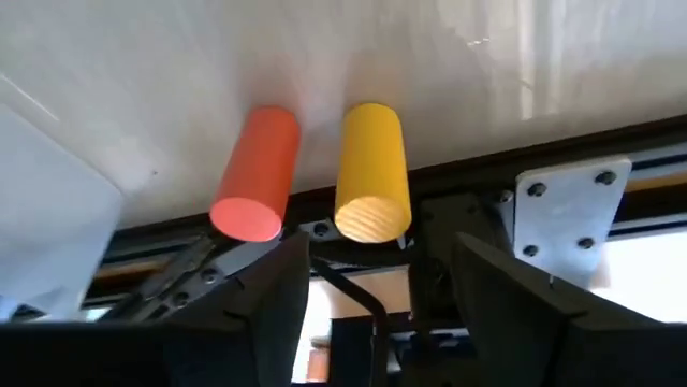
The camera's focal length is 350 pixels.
Exchanging the orange wooden cylinder at column 258, row 174 with the yellow wooden cylinder at column 371, row 169, does the orange wooden cylinder at column 258, row 174 travel toward the image's right or left side?
=> right
Placing cropped thumbnails of the orange wooden cylinder at column 258, row 174 and the yellow wooden cylinder at column 371, row 169 side by side in their original left-to-right order, which would be at the left end, the yellow wooden cylinder at column 371, row 169 or the orange wooden cylinder at column 258, row 174?
=> the orange wooden cylinder
